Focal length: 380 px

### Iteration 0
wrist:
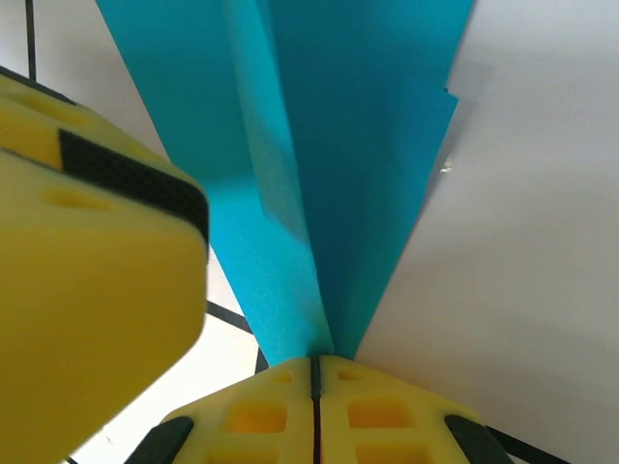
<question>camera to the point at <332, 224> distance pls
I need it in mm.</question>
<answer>approx. 85 mm</answer>

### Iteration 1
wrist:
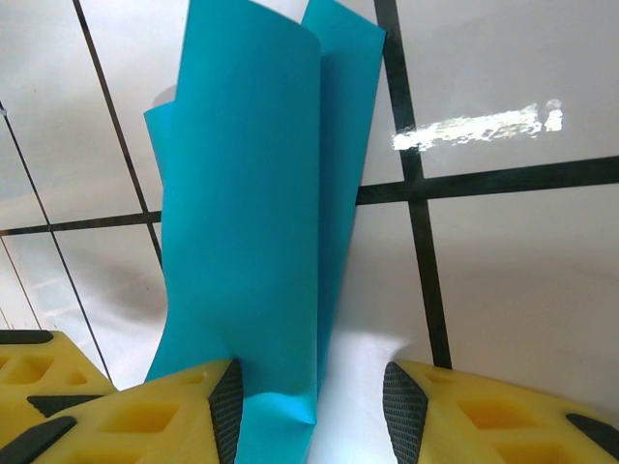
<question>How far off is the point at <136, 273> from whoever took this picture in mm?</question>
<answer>approx. 154 mm</answer>
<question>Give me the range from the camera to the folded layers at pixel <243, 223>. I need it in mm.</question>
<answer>approx. 70 mm</answer>
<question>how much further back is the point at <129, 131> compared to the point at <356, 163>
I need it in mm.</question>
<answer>approx. 48 mm</answer>

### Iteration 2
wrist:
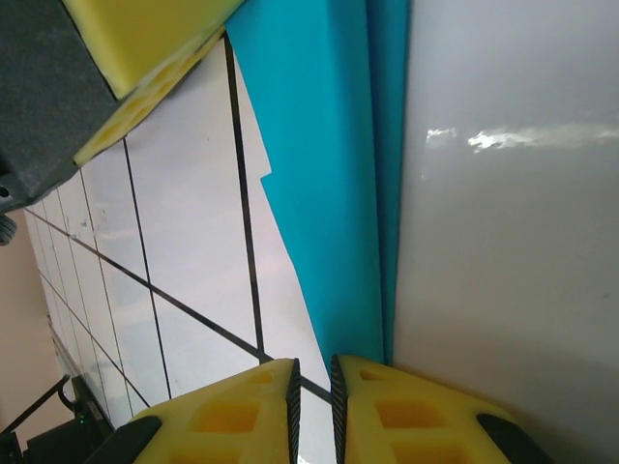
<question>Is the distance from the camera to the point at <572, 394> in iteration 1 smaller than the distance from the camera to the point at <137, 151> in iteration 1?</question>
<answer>yes</answer>
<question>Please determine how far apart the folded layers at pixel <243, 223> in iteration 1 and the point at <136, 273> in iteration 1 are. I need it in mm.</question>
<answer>approx. 103 mm</answer>
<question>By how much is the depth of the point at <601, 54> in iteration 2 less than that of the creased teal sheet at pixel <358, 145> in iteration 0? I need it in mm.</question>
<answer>31 mm</answer>
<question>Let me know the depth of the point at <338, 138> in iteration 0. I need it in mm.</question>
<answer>approx. 81 mm</answer>
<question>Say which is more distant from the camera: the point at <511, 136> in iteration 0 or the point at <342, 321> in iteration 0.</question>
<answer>the point at <342, 321> in iteration 0</answer>
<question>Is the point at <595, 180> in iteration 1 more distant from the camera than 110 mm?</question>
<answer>no</answer>
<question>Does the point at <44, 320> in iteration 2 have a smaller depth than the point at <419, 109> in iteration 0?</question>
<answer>no</answer>
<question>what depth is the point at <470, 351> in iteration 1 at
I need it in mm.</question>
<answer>approx. 77 mm</answer>
